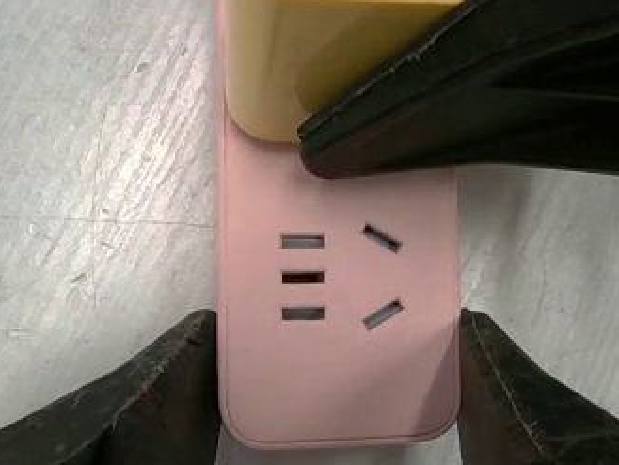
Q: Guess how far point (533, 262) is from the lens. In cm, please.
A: About 16.9 cm from the camera.
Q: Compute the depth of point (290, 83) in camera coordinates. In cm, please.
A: That's 10.8 cm.
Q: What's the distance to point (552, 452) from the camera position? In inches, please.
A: Point (552, 452) sits about 3.0 in away.
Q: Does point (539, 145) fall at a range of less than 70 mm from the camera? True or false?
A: False.
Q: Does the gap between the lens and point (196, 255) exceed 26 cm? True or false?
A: False.
